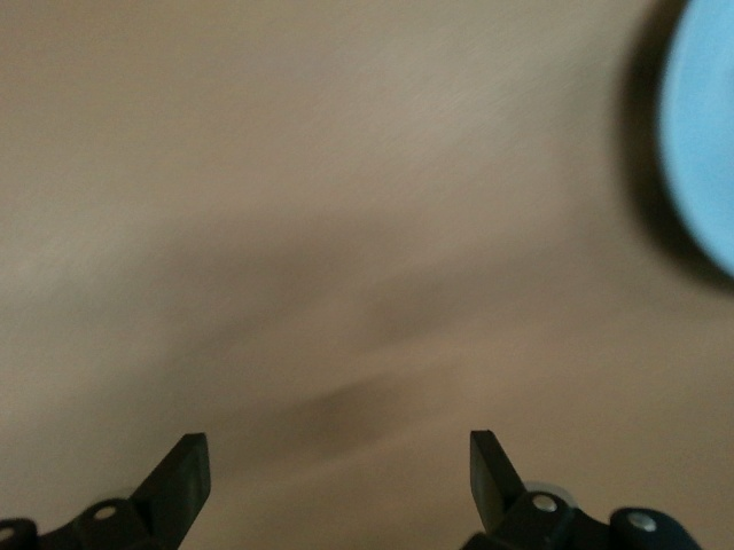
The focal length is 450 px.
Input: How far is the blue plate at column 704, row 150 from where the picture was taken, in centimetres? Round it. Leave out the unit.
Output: 22
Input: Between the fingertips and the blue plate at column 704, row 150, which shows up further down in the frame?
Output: the fingertips
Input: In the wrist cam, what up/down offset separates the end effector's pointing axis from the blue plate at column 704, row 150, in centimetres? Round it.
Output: 12 up
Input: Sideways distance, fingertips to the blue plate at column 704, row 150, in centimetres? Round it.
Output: 18 right
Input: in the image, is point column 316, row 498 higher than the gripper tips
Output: no
